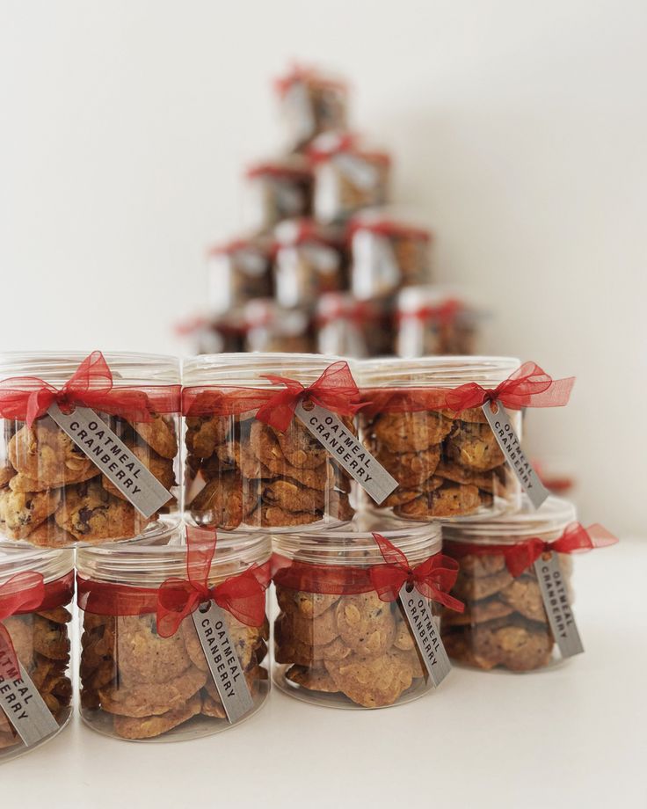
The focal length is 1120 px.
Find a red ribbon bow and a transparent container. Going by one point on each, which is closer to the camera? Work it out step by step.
Red ribbon bow: at (514, 390), depth ≈ 56.9 cm
Transparent container: at (150, 659), depth ≈ 50.7 cm
Compare the depths: 50.7 < 56.9
Closer to the camera: transparent container
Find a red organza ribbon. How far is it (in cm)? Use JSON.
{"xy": [182, 591], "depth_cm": 51.2}
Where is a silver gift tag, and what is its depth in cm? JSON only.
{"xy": [222, 660], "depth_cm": 51.8}
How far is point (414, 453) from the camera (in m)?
0.565
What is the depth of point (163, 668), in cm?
50.9
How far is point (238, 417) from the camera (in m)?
0.534
